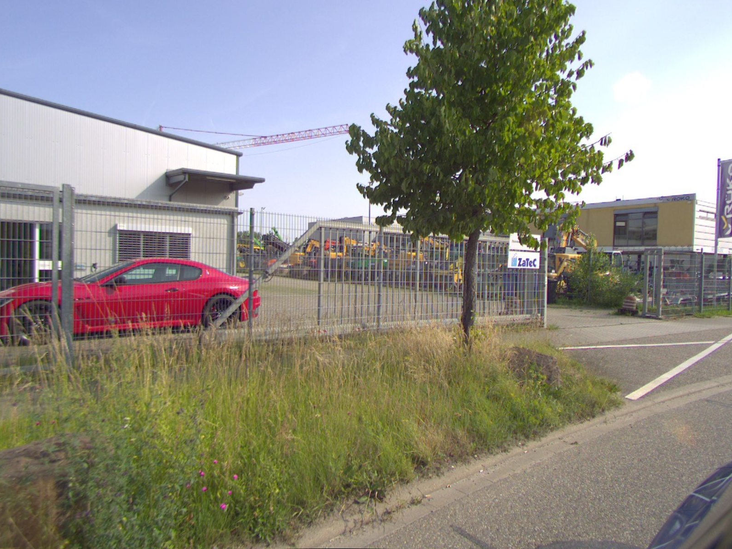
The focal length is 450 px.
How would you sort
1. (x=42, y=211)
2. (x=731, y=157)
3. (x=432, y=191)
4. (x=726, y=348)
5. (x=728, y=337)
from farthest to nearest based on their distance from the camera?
(x=731, y=157) → (x=42, y=211) → (x=728, y=337) → (x=726, y=348) → (x=432, y=191)

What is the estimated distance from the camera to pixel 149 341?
7092 millimetres

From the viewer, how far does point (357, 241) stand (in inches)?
302

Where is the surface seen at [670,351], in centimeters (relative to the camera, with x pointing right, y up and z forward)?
(569, -139, 888)

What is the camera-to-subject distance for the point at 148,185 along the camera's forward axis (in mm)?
24958

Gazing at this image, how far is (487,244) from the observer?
10190 millimetres

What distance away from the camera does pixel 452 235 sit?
6428 millimetres

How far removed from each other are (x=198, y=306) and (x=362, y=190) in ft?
13.6

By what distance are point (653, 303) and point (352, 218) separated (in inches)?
608

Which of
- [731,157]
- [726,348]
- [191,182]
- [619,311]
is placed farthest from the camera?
[191,182]

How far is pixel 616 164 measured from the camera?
5288 millimetres

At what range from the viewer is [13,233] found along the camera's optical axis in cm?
1651

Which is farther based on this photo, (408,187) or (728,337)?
(728,337)

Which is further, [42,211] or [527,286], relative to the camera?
[42,211]

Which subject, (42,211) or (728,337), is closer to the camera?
(728,337)

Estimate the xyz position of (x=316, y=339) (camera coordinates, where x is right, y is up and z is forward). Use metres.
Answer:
(-0.82, -1.02, 7.37)

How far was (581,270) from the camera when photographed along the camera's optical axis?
67.4 feet

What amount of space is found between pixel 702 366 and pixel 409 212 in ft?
19.3

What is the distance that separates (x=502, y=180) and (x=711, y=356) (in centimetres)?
652

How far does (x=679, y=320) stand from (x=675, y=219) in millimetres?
31853

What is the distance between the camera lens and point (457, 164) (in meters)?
5.27

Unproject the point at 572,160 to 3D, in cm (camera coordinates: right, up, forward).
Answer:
(216, 116, 490)

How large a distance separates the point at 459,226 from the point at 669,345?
691 cm
